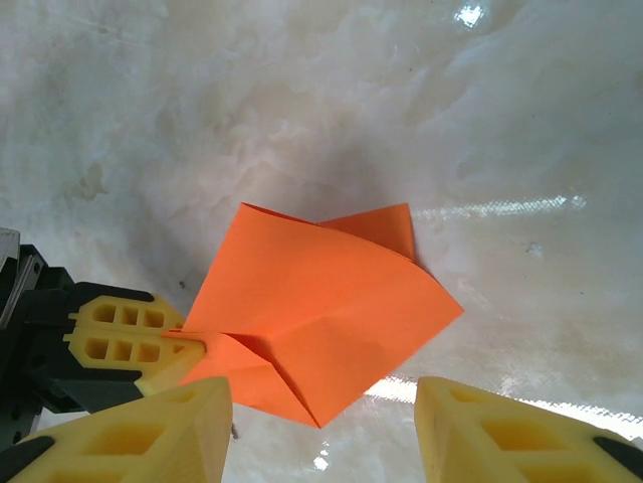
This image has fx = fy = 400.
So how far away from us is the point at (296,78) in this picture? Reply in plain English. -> Judging by eye, the point at (296,78) is 181 mm from the camera.
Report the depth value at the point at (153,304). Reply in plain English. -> Judging by eye, the point at (153,304) is 205 mm from the camera.
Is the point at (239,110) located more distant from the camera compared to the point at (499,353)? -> Yes
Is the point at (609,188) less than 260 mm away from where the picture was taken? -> Yes
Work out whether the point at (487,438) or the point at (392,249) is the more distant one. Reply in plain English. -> Of the point at (487,438) and the point at (392,249), the camera is farther from the point at (392,249).
